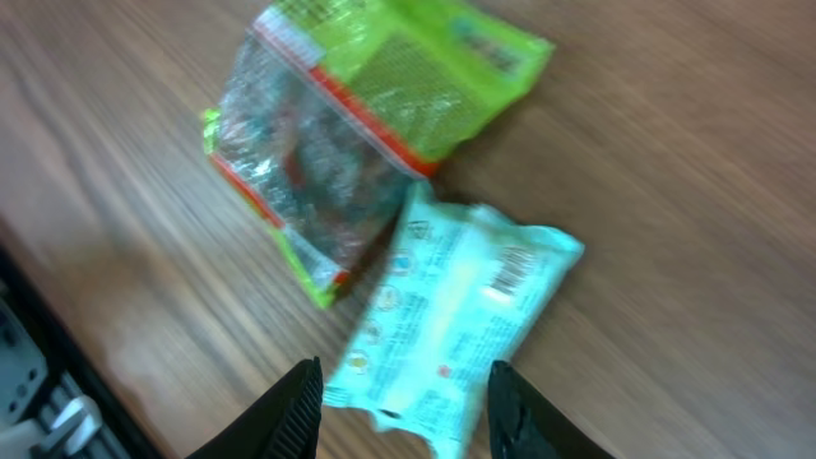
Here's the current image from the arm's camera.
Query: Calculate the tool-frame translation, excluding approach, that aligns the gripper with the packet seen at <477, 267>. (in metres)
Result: 0.033 to the right, then 0.023 down
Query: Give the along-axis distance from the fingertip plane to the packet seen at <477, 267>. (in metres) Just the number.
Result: 0.093
